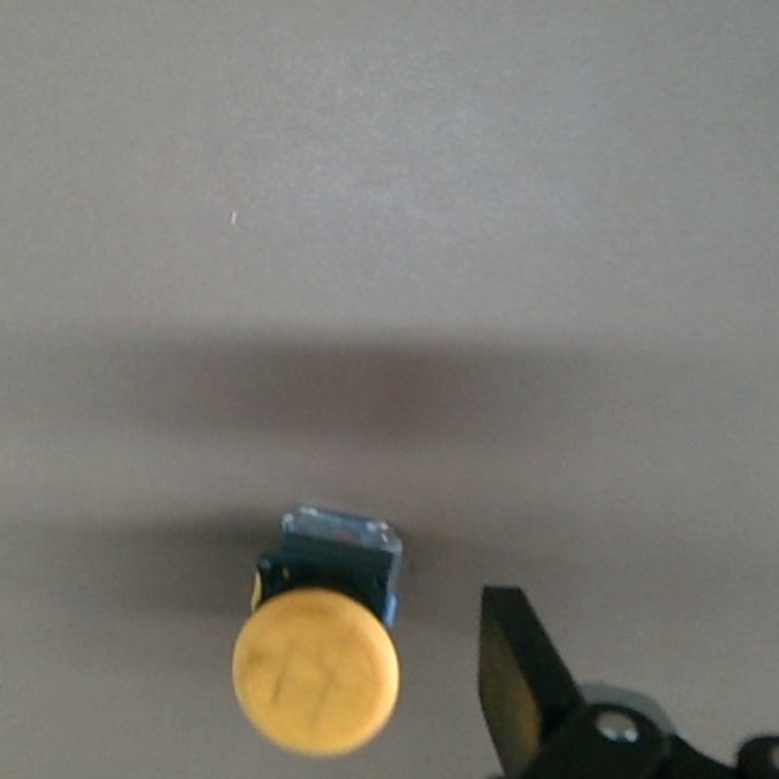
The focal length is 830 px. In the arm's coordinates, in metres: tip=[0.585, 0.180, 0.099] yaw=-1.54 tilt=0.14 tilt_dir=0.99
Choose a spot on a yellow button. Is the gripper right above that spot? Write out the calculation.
Yellow button: pixel (316, 664)
Spot straight below the gripper: (301, 481)
Offset right in the picture ≈ 0.011 m
Offset up in the picture ≈ -0.025 m
Picture right, in the arm's axes = (cos(yaw), sin(yaw)) = (cos(-1.54), sin(-1.54)) = (0.031, -1.000)
Picture up, in the arm's axes = (-sin(yaw), cos(yaw)) = (1.000, 0.031)
Move = offset right × picture right + offset up × picture up = 0.011 × (0.031, -1.000) + (-0.025) × (1.000, 0.031) = (-0.025, -0.012) m
Target = tip + move = (0.585, 0.180) + (-0.025, -0.012) = (0.560, 0.168) m
Distance to move = √((-0.025)² + (-0.012)²) = 0.028 m
Lined up (within 0.02 m)? 0.028 ≥ 0.02, so no
